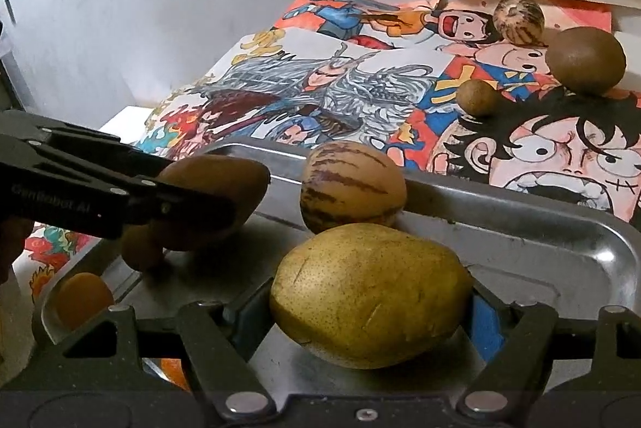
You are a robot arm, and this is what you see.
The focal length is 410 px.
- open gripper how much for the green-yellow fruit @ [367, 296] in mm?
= 59
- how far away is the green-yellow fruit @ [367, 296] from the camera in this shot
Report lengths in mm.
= 113
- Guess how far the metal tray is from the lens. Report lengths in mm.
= 175
